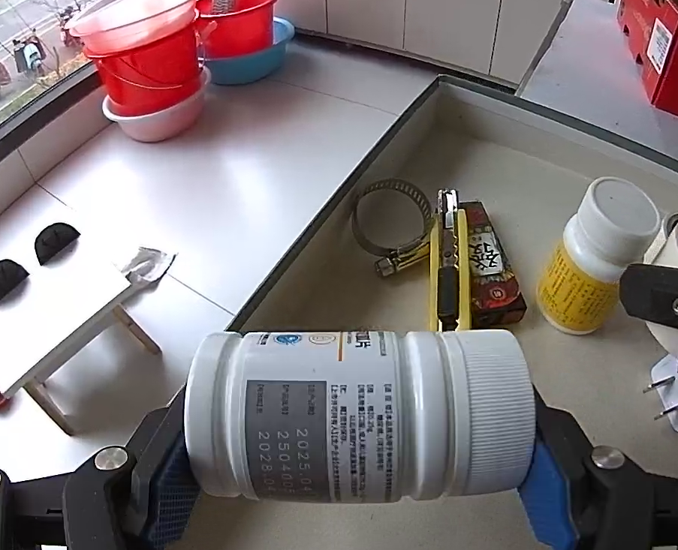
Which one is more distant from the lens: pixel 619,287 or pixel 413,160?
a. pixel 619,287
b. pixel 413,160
b.
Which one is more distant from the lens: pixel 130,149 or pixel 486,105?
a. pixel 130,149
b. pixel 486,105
a.
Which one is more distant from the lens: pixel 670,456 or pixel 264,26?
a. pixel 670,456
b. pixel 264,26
b.
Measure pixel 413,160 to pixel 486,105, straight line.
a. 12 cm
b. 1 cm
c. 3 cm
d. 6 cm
d.
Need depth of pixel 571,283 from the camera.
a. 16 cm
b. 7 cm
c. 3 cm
a.
